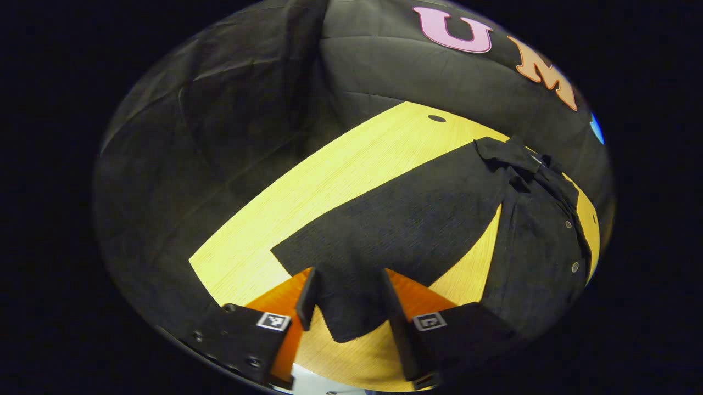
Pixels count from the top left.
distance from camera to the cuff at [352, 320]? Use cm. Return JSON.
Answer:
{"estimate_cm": 10.2}
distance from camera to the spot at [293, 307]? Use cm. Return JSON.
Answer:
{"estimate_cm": 7.4}
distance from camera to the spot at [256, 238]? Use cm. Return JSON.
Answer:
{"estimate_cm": 14.5}
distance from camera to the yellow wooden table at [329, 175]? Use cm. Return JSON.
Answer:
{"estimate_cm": 21.0}
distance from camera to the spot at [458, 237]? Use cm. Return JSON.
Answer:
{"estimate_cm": 14.7}
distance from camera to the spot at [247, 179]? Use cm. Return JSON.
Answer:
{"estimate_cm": 48.7}
